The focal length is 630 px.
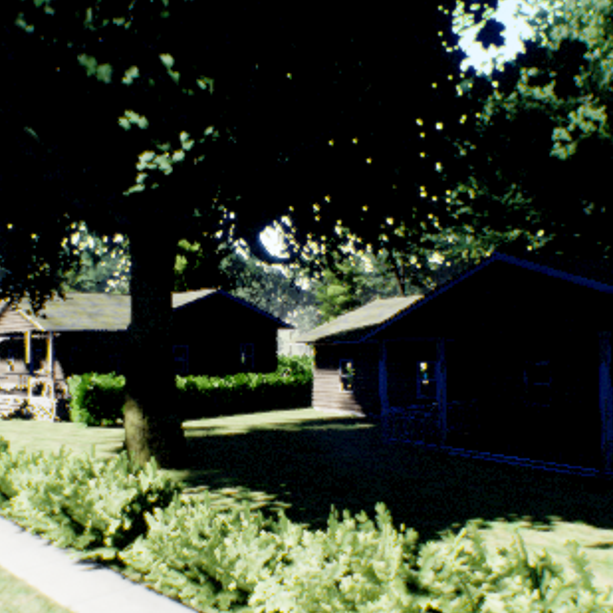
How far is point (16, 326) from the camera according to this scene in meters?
31.8

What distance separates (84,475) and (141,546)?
222 cm

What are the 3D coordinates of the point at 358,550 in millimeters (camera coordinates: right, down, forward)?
(515, 2597, 6624)

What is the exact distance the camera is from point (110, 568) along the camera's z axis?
30.0 feet

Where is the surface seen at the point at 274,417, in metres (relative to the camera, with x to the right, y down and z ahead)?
(-1.65, 5.43, 30.08)

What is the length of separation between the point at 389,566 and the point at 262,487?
9.06m

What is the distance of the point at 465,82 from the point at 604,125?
9078 mm

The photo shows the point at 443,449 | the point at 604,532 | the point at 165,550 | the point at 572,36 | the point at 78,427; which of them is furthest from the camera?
the point at 572,36

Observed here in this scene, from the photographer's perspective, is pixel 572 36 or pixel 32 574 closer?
pixel 32 574

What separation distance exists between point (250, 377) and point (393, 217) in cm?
1769

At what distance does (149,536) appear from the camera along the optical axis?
8991 millimetres

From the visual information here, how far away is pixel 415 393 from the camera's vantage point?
27.6 meters

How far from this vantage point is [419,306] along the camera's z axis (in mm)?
20210

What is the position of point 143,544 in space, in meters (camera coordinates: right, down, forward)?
(-2.45, 3.57, 8.99)

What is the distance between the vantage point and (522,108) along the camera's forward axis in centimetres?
3074

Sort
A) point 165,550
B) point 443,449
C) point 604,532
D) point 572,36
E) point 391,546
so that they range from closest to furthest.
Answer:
point 391,546, point 165,550, point 604,532, point 443,449, point 572,36

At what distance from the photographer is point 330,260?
697 inches

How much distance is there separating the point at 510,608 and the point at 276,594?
264 cm

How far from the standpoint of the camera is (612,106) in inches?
1232

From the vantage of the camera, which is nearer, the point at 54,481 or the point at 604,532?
the point at 54,481

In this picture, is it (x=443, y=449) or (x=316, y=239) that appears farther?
(x=443, y=449)

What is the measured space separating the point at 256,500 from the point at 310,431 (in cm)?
1138

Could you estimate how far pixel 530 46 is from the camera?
10.8m
